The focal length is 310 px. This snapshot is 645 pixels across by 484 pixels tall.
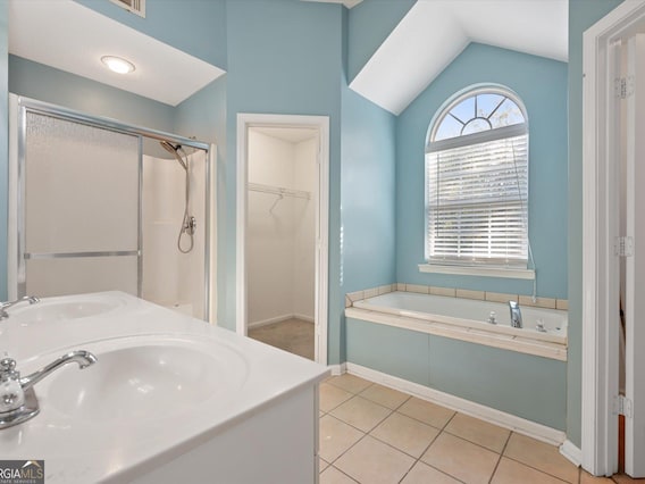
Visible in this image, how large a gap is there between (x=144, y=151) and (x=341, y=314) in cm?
247

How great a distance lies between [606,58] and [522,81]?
1313 mm

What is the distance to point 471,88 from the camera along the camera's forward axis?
2.88m

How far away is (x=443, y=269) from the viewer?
9.88 ft

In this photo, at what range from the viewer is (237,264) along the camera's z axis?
2.64 metres

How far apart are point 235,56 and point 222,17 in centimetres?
31

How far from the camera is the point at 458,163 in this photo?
2987mm

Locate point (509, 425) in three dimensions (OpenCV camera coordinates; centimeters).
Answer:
(113, 110, 184)

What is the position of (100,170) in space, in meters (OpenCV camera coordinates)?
(-1.60, -0.51, 2.35)

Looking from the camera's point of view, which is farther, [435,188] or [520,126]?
[435,188]

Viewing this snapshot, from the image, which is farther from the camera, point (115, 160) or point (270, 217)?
point (270, 217)

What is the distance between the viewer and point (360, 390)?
92.8 inches

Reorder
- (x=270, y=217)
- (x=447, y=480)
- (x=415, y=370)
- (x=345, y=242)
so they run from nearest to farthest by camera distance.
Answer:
(x=447, y=480) → (x=415, y=370) → (x=345, y=242) → (x=270, y=217)

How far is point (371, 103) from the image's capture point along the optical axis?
2962 millimetres

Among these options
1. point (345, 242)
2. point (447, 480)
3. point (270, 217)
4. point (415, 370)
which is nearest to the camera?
point (447, 480)

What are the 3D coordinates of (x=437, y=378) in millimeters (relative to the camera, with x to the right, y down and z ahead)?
(802, 946, 2135)

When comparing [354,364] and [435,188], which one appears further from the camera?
[435,188]

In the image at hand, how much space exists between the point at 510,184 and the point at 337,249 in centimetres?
162

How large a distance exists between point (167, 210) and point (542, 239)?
3.33 meters

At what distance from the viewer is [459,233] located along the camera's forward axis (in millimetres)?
2985

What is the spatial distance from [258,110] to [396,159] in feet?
5.05

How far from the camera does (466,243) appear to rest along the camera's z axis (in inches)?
116

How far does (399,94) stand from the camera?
3048mm
